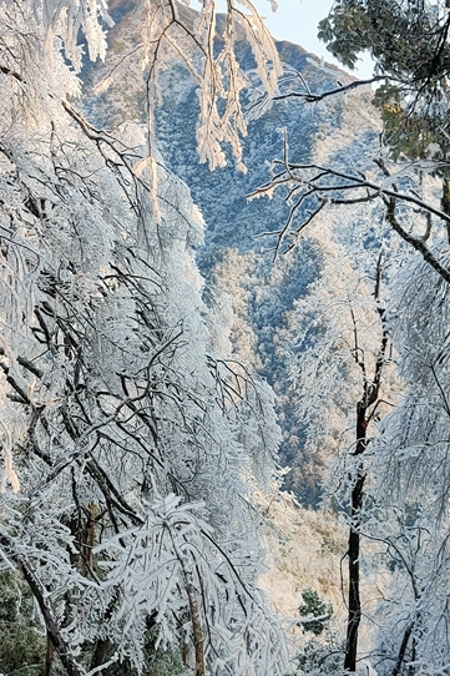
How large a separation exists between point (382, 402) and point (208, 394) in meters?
3.42

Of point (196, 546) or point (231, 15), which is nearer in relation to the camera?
point (231, 15)

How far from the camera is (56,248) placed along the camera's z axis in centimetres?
456

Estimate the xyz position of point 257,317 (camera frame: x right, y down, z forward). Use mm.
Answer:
(1420, -908, 31473)

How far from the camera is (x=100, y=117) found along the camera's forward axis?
64.4ft

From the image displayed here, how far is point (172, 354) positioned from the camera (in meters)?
5.26

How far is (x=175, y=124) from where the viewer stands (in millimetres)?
39963

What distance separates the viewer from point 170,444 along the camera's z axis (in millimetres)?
6327

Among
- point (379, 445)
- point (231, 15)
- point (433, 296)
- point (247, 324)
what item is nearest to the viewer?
point (231, 15)

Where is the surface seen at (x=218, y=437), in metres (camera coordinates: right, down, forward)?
(-0.04, 0.85, 6.43)

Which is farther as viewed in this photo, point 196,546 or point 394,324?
point 394,324

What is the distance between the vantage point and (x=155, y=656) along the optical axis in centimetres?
861

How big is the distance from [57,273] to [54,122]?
3.94ft

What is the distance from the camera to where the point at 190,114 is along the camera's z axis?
3871 cm

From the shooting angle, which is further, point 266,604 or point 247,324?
point 247,324

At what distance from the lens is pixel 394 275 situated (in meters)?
8.26

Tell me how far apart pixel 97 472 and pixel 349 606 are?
6.11 m

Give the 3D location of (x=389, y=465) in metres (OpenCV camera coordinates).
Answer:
(1.68, 1.29, 7.42)

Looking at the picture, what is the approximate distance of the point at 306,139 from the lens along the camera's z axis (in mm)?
35488

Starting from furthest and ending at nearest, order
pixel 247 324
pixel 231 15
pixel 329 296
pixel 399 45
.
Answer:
pixel 247 324, pixel 329 296, pixel 399 45, pixel 231 15

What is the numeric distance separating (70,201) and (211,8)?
3295 millimetres

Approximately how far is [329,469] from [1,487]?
348 inches

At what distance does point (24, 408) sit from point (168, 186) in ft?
11.2
